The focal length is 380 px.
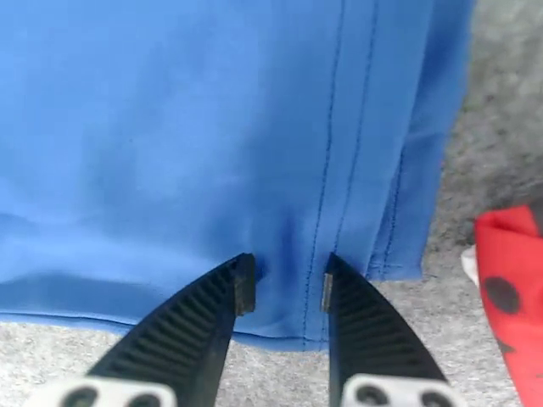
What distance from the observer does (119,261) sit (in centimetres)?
14.0

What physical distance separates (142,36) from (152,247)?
0.069 metres

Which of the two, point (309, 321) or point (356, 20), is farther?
point (309, 321)

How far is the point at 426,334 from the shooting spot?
0.157m

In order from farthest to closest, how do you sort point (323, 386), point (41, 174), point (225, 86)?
point (323, 386) > point (41, 174) > point (225, 86)

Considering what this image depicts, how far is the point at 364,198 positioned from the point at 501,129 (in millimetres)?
40

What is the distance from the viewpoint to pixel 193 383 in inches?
3.14

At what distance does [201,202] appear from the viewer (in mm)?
122

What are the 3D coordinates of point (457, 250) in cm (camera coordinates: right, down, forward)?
(6.0, 1.6, 12.9)

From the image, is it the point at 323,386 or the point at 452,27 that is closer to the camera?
the point at 452,27

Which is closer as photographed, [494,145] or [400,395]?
[400,395]

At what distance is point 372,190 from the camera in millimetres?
110

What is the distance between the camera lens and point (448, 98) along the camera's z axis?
9.6 cm

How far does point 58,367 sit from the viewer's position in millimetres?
205

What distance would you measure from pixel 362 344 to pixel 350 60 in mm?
67

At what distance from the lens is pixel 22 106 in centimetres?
11.0

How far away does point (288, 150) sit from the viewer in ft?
0.352

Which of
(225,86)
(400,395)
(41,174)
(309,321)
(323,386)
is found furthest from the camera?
(323,386)

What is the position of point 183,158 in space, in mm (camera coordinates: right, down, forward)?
(-29, -13, 114)

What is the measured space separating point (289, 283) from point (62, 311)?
8.8cm

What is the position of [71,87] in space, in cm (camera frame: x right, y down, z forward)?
(-5.7, -3.2, 10.6)

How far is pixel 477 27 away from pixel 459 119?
0.023 metres
